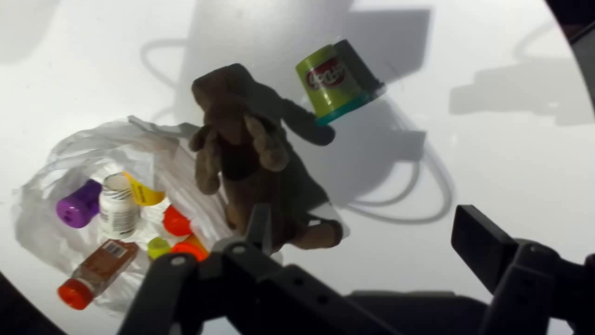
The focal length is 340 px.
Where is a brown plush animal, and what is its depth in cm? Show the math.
Pixel: (238, 144)
Endpoints: (193, 84), (292, 243)
Size in pixels = √((292 − 193)² + (243 − 84)²) = 187 px
Physical size ≈ 18.5 cm
Depth = focal length × physical size / size in pixels = 340 × 18.5 / 187 = 33.6 cm
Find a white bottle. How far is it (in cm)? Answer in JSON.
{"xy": [118, 207], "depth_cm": 43.1}
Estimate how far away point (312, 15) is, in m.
0.30
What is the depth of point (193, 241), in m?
0.42
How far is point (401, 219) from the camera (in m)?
0.38
